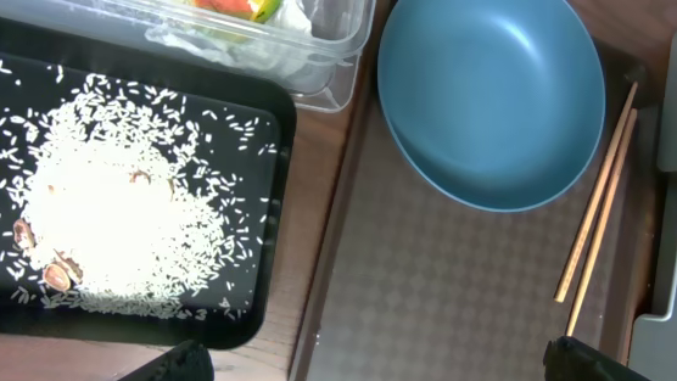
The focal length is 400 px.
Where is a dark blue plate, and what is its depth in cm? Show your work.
Pixel: (492, 99)
Endpoints: (381, 105), (604, 105)
Size in pixels = 604 - 381 = 223 px
True size: about 19.2 cm
Depth = focal length * true size / size in pixels = 400 * 19.2 / 223 = 34.4 cm
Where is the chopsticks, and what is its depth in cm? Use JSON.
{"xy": [589, 208], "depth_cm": 38.4}
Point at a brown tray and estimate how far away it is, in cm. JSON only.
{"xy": [471, 318], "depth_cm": 35.0}
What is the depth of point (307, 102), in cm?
32.1
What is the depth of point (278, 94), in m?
0.293
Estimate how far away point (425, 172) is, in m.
0.314
